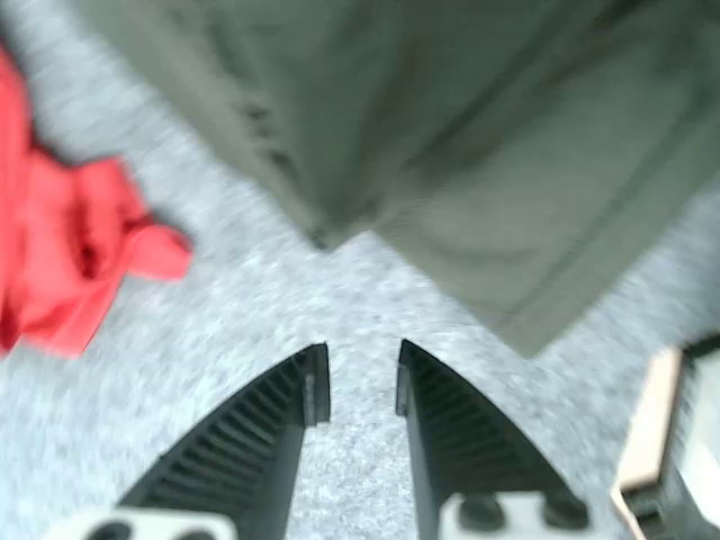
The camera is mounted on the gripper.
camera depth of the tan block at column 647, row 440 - 200 mm.
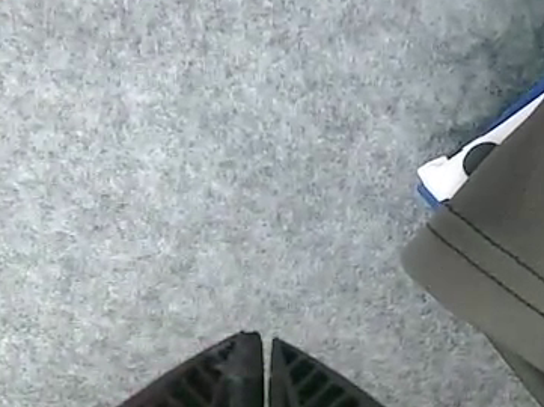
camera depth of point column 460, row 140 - 214 mm.
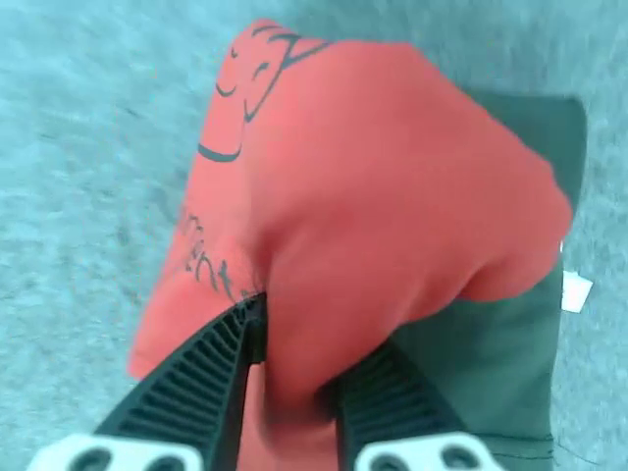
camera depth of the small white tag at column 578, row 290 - 266 mm.
